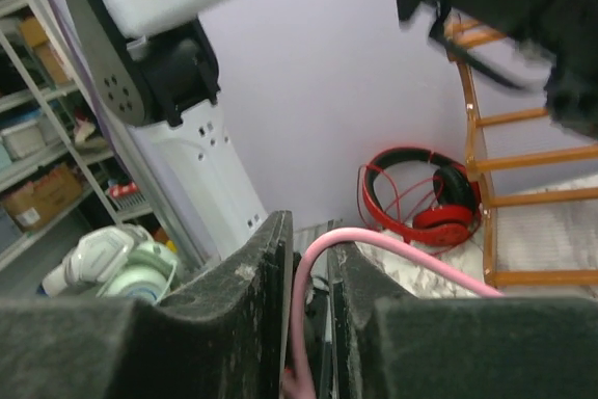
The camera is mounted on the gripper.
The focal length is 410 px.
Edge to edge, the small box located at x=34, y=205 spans 0.2 meters.
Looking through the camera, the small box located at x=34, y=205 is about 2.0 meters away.
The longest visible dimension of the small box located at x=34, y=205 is 0.4 meters.
